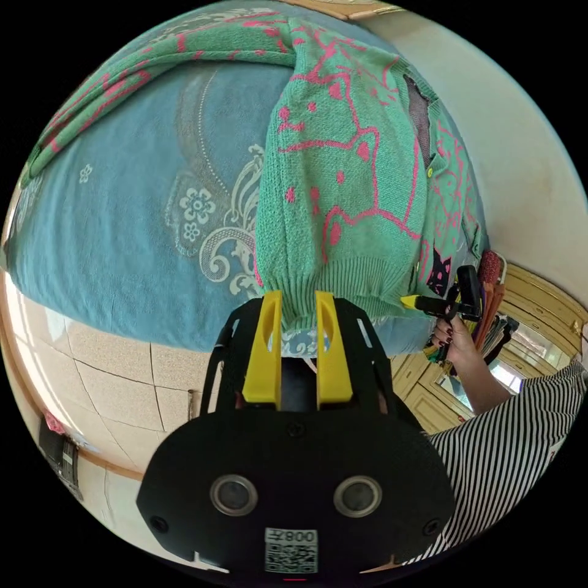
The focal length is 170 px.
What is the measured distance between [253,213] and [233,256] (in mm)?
48

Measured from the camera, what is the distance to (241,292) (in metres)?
0.182

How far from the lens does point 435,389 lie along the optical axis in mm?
1260

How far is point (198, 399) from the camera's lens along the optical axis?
0.790 m

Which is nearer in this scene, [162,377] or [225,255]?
[225,255]

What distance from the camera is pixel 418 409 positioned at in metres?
1.379

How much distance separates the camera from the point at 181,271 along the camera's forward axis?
0.149m

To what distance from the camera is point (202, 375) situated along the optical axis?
0.746 m

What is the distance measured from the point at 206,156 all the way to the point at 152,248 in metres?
0.103

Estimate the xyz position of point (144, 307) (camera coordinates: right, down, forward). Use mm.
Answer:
(-162, 8, 142)

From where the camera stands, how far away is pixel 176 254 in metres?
0.141

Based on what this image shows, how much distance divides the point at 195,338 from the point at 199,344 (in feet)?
0.034

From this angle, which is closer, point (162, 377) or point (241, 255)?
point (241, 255)

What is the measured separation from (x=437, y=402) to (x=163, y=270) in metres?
2.175

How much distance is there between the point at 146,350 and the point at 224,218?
2.674 ft

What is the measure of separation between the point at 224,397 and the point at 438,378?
1.997 m

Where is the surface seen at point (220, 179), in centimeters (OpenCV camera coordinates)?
(-7.2, -11.5, 13.3)

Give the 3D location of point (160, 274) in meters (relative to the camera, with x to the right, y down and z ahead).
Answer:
(-0.136, -0.026, 0.140)

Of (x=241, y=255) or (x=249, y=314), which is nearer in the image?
(x=249, y=314)

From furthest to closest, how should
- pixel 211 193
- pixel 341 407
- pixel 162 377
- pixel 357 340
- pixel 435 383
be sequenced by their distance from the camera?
pixel 435 383 → pixel 162 377 → pixel 211 193 → pixel 357 340 → pixel 341 407

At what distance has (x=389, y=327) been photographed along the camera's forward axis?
0.381 m

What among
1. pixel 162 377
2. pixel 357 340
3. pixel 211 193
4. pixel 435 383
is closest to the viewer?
pixel 357 340

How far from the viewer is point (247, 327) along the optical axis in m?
0.092
